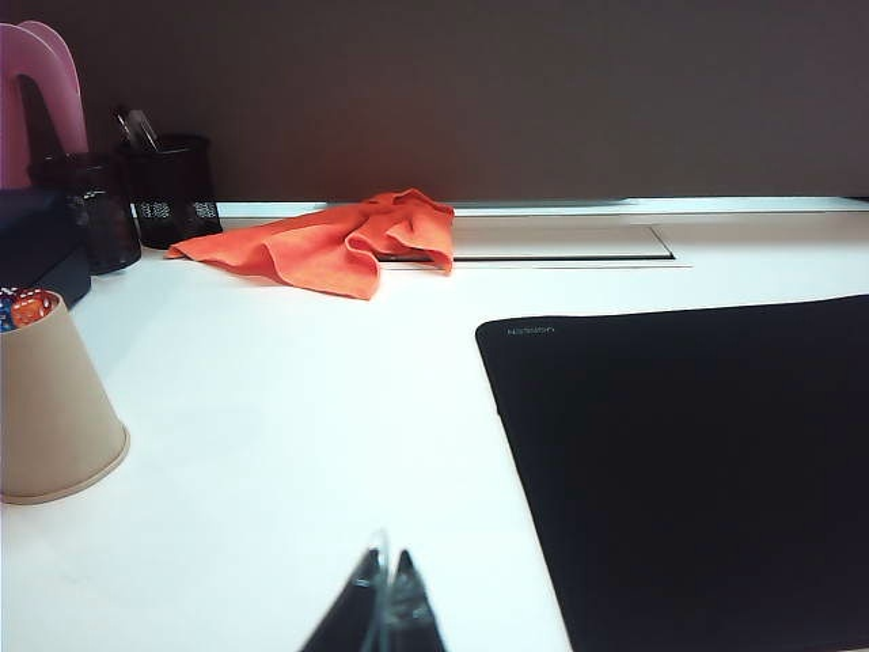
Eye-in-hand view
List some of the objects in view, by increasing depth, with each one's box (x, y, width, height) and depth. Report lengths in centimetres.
- colorful dice: [0, 288, 57, 43], 30.6 cm
- brown paper cup: [0, 295, 129, 209], 31.5 cm
- black mouse pad: [477, 296, 392, 356], 32.5 cm
- dark blue box: [0, 189, 91, 117], 45.8 cm
- pink plastic object: [0, 22, 88, 167], 53.0 cm
- orange cloth: [166, 189, 288, 110], 57.9 cm
- black mesh pen holder: [118, 134, 105, 115], 59.2 cm
- pen: [128, 110, 31, 42], 61.1 cm

